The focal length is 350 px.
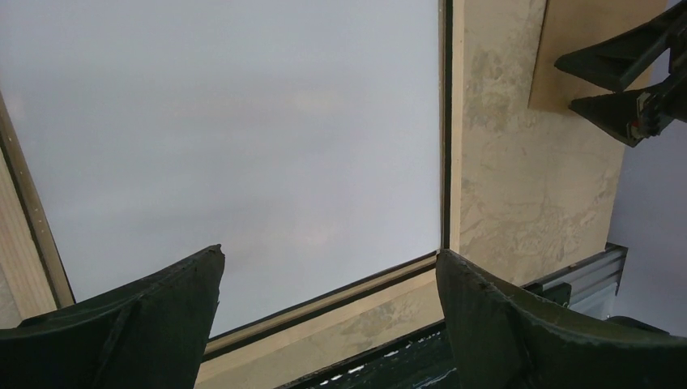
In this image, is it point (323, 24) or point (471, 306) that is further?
point (323, 24)

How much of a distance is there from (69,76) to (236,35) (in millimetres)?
97

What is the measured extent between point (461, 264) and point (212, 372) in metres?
0.224

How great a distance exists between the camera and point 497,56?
0.362 meters

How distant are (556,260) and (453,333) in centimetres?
49.3

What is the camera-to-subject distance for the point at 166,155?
0.219 meters

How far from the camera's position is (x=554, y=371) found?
0.064 metres

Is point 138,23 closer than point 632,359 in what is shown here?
No

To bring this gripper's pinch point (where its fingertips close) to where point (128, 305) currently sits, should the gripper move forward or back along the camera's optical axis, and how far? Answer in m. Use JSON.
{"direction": "back", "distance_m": 0.065}

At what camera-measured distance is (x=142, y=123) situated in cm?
20.9

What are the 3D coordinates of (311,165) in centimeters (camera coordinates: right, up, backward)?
(-3.0, 2.5, -27.5)

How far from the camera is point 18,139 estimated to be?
7.15 inches

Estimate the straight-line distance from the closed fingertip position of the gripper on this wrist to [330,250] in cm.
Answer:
15.3

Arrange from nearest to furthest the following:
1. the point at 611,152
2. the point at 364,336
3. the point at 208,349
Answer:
1. the point at 208,349
2. the point at 364,336
3. the point at 611,152

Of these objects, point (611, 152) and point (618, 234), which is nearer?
point (611, 152)

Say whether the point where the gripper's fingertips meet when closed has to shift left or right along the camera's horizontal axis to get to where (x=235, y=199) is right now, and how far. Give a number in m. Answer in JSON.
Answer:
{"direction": "left", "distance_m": 0.073}

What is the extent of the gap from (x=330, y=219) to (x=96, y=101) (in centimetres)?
17.8

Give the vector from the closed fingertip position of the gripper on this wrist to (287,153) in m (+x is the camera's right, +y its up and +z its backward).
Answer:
(-0.038, 0.057, -0.113)

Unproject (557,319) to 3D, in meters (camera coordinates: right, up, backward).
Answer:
(0.046, -0.027, -0.076)

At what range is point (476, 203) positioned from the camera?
0.394 meters

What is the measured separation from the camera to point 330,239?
29.8cm

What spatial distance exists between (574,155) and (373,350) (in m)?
0.388

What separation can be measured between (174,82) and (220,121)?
0.035m

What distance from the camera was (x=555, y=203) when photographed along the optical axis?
0.487 m

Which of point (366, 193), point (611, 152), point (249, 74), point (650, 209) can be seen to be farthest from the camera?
point (650, 209)

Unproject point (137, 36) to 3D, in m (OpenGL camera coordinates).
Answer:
(-0.122, 0.093, -0.199)

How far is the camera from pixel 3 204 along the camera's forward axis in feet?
0.587
